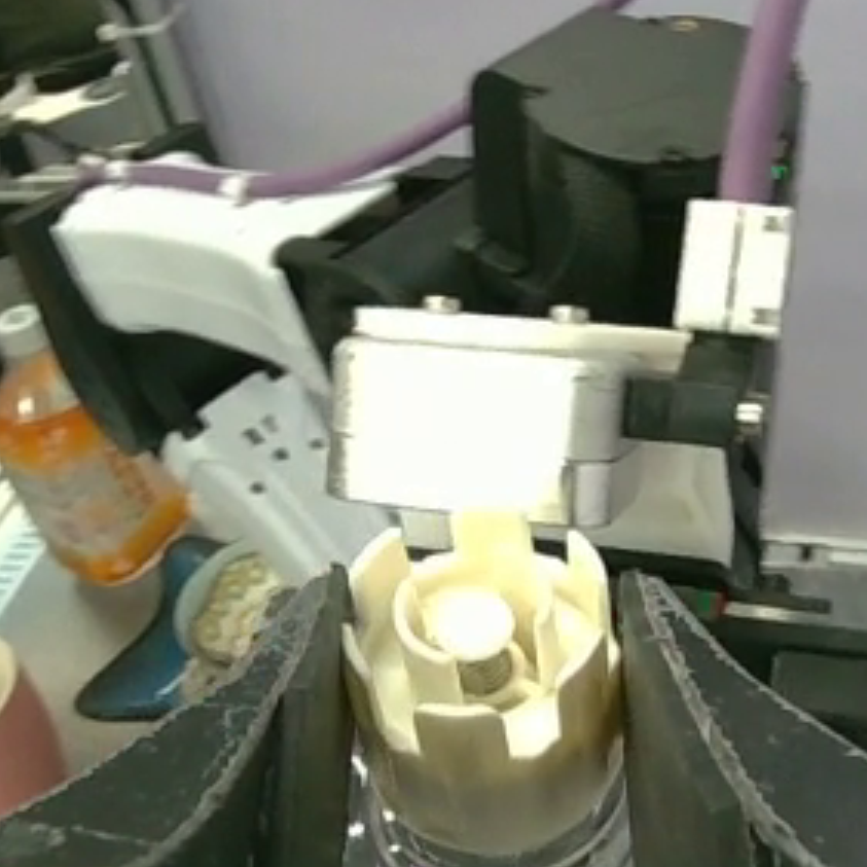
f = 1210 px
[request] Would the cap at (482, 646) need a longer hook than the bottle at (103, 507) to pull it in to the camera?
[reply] no
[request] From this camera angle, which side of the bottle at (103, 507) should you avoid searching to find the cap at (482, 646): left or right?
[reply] left
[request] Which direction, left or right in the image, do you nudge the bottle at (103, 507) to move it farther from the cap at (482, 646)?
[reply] left
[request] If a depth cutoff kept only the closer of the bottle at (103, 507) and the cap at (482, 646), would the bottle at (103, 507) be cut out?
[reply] yes
